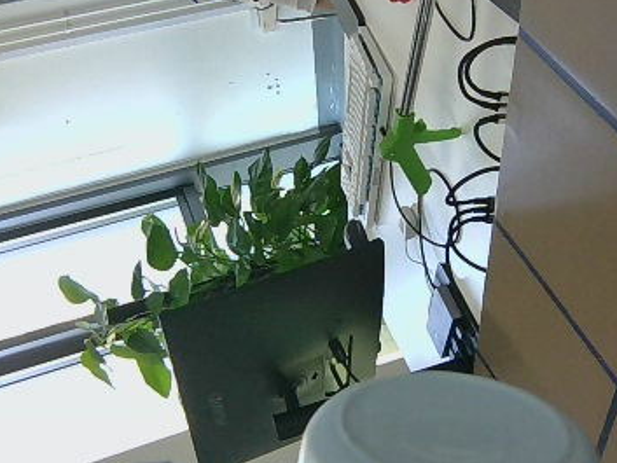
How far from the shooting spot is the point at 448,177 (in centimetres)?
118.5

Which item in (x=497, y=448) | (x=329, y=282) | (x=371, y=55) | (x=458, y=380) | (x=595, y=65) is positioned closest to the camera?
(x=497, y=448)

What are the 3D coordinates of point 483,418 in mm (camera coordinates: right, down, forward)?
(34, 36, 156)

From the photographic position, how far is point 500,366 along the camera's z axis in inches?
39.31

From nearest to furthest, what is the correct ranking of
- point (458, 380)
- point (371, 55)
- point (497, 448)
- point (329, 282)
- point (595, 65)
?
1. point (497, 448)
2. point (458, 380)
3. point (595, 65)
4. point (329, 282)
5. point (371, 55)

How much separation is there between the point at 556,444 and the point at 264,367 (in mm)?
1082

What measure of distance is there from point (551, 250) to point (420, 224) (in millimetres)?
568

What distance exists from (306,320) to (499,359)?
293 millimetres

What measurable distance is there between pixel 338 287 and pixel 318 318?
65mm

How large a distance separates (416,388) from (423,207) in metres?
1.170

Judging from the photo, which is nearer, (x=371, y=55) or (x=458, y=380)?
(x=458, y=380)

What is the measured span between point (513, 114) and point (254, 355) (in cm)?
56.8

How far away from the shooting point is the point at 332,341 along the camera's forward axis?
48.46 inches

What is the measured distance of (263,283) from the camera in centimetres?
107.4

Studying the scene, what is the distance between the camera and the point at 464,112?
1.072 metres

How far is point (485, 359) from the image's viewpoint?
1.045 m

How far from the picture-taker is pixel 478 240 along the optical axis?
1.060m

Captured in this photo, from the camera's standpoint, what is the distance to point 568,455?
0.146m

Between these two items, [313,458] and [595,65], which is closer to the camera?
[313,458]

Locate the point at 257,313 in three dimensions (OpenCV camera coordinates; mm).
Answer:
(-68, 111, 1115)

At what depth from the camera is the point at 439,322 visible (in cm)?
132.9

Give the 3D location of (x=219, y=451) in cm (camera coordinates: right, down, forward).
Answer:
(-14.3, 35.6, 135.2)
